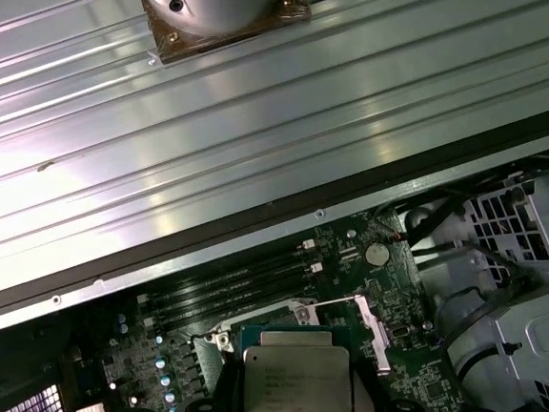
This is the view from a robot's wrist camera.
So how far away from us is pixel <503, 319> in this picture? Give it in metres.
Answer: 0.243 metres
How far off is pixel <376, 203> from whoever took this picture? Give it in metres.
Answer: 0.189 metres
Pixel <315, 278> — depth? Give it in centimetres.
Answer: 32.5 centimetres
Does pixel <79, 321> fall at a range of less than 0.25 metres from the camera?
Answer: No
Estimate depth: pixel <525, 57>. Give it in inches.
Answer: 14.9 inches
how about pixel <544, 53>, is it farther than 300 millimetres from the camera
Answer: Yes
